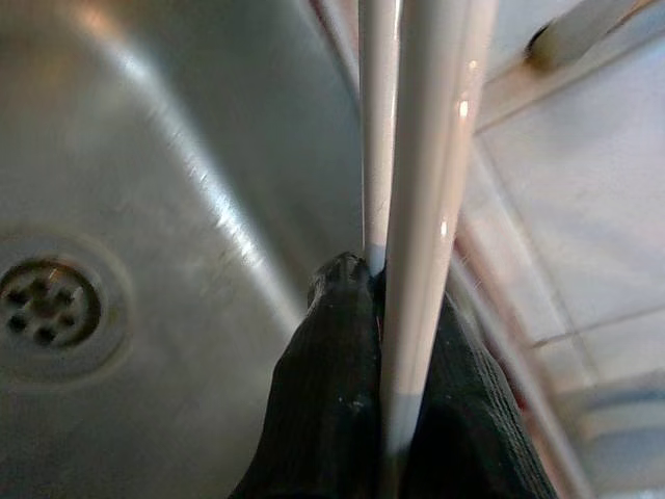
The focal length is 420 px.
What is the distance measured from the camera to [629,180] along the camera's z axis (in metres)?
0.310

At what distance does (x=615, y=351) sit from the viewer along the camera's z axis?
35.0cm

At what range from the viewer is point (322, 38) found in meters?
0.265

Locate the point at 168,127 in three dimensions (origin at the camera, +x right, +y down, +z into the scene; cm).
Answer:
(-12.2, -8.7, 31.3)

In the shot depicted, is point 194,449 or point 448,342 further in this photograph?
point 194,449

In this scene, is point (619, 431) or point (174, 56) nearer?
point (619, 431)

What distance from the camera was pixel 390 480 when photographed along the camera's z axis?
0.065 m

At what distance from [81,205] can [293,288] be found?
0.516 feet

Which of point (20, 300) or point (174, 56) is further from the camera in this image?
point (174, 56)

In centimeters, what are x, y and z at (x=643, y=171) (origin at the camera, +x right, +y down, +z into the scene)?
(22.9, -5.3, 30.5)

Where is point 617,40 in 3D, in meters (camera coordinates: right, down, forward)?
(0.196, -0.139, 0.285)

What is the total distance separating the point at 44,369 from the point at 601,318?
0.394 m

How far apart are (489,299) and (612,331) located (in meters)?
0.125

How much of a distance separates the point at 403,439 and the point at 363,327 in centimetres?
1.7

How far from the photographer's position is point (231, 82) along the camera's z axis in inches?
11.62

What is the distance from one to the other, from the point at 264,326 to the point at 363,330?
271 millimetres

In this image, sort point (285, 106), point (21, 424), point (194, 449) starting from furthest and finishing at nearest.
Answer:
point (285, 106) > point (194, 449) > point (21, 424)

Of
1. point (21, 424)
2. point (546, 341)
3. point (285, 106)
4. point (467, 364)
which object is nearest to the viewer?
point (467, 364)

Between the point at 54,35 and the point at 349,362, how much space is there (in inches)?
12.37

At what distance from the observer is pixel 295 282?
0.332 meters

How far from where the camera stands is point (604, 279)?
1.103 feet

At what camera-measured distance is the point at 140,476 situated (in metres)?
0.220

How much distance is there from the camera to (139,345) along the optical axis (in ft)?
0.821
